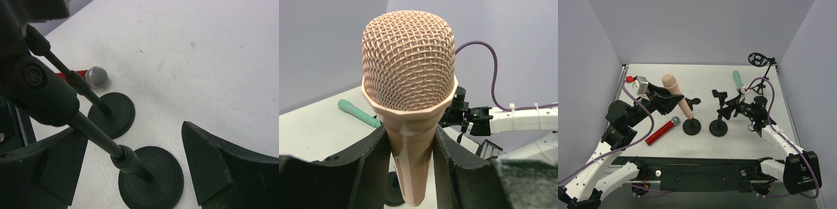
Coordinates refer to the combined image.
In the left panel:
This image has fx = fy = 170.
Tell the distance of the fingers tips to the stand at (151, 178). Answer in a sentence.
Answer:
That's about 16.1 centimeters.
